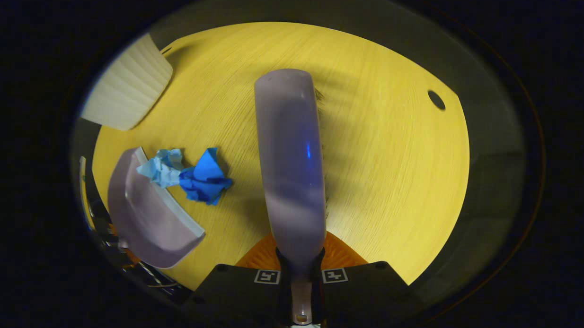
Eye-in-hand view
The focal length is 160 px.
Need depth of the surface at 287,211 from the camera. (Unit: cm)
Its depth is about 8.6 centimetres.

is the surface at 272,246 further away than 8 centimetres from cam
Yes

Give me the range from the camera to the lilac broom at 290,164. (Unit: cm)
Roughly 8.2 centimetres.

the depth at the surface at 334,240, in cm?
10.1 centimetres from the camera.

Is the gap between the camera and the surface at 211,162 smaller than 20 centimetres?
Yes

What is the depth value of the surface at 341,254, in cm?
I'd estimate 8.4 centimetres.

